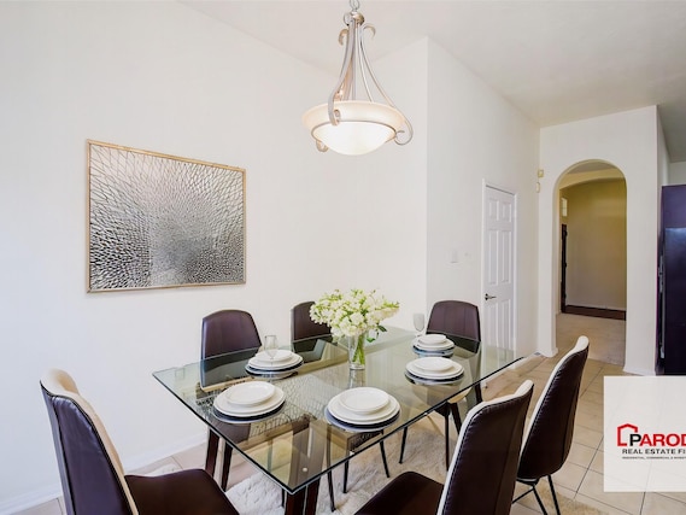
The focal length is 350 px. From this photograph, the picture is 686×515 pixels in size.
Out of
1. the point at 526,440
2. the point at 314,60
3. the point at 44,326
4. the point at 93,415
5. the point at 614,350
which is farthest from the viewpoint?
the point at 614,350

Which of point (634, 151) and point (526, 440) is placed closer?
point (526, 440)

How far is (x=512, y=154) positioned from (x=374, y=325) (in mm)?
3293

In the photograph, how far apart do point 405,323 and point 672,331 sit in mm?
2973

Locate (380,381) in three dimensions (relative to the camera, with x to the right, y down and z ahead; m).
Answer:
(0.17, 0.57, 1.58)

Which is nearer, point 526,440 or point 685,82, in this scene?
point 526,440

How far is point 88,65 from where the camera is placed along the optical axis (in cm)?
201

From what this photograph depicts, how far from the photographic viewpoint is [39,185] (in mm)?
1881

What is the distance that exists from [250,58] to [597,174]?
6596 mm

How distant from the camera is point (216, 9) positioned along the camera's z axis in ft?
7.90

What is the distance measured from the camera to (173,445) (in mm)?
2325

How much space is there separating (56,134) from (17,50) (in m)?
0.42

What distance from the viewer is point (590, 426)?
102 inches

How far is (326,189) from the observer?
126 inches

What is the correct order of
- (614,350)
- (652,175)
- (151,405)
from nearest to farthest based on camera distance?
(151,405)
(652,175)
(614,350)

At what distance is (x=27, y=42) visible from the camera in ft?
6.07

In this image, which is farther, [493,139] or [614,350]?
[614,350]

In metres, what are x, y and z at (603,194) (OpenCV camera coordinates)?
(5.67, -1.37, 7.36)

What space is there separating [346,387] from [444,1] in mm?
2486

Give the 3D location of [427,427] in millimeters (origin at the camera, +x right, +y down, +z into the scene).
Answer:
(632, 1265, 2572)

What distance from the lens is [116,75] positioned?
6.89 ft

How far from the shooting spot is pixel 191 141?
2398mm

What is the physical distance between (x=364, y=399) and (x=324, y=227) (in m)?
2.05
